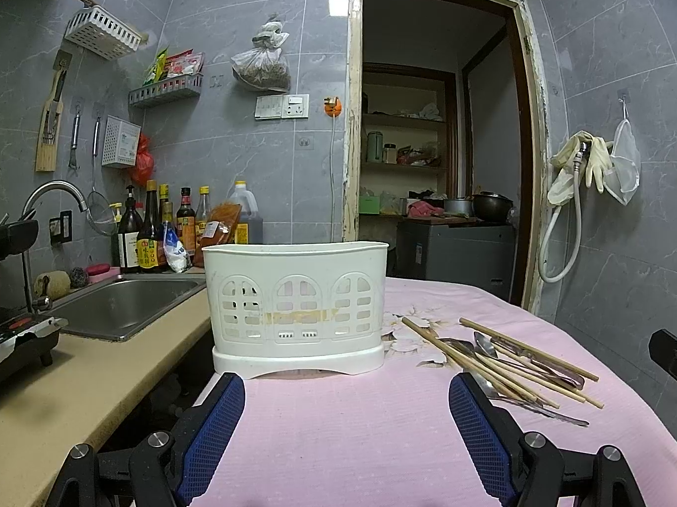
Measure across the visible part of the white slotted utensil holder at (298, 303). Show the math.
True size ≈ 17.6 cm
Opposite edges: (210, 311), (383, 308)
Size in the image = √((383 − 210)² + (311 − 308)²) = 173 px
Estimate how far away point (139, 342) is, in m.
0.332
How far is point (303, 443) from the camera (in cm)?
19.8
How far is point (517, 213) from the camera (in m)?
1.289
